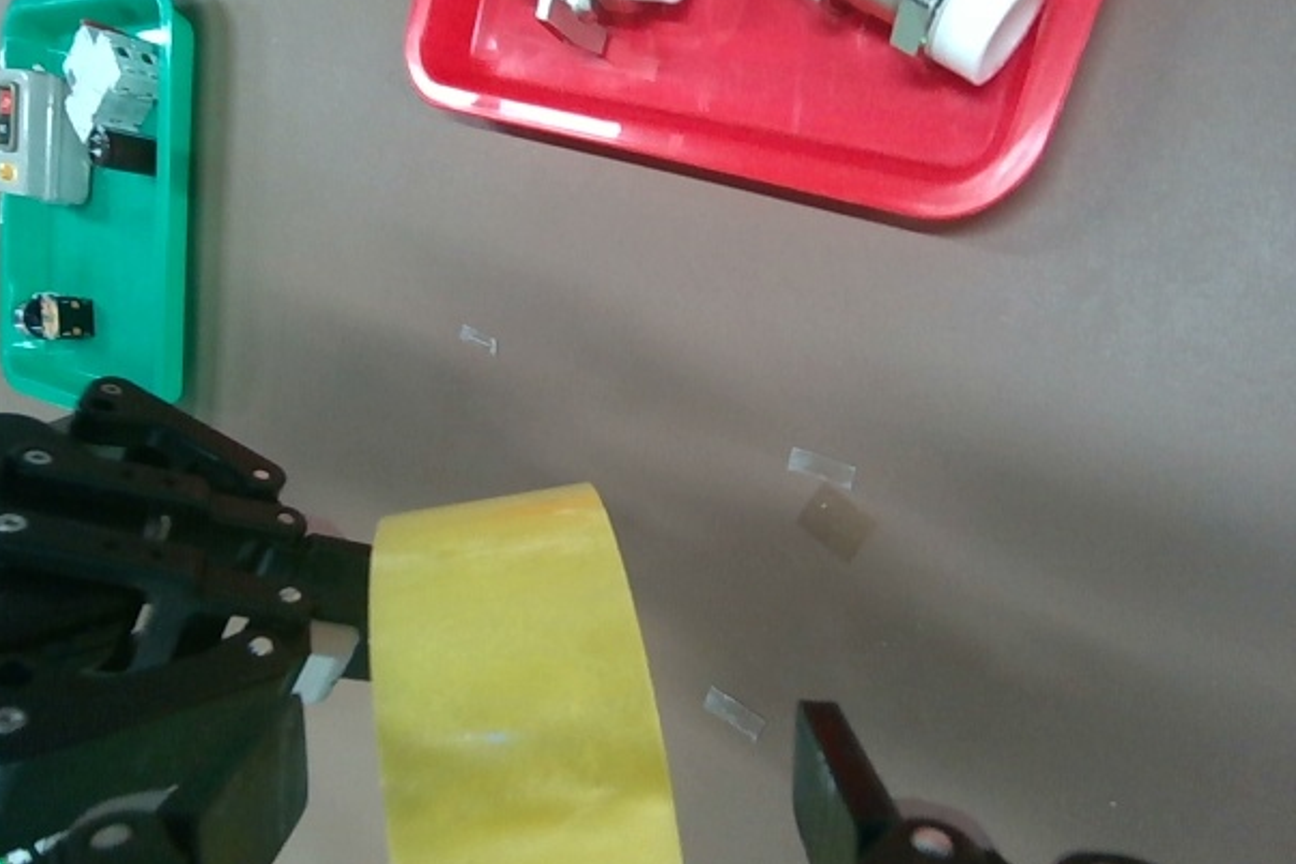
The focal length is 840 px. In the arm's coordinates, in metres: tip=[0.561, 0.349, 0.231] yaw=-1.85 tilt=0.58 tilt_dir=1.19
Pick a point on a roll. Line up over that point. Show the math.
Roll: at (534, 725)
Where the gripper would land: (558, 718)
Gap right in the picture ≈ -0.003 m
Gap up in the picture ≈ 0.000 m
Picture right, in the arm's axes = (cos(yaw), sin(yaw)) = (cos(-1.85), sin(-1.85)) = (-0.276, -0.961)
Picture up, in the arm's axes = (-sin(yaw), cos(yaw)) = (0.961, -0.276)
Move = gap right × picture right + gap up × picture up = -0.003 × (-0.276, -0.961) + 0.000 × (0.961, -0.276) = (0.001, 0.003) m
New position = tip + move = (0.561, 0.349) + (0.001, 0.003) = (0.562, 0.352) m
Distance to move = √(0.001² + 0.003²) = 0.003 m
Lined up already (within 0.02 m)? 0.003 < 0.02, so yes
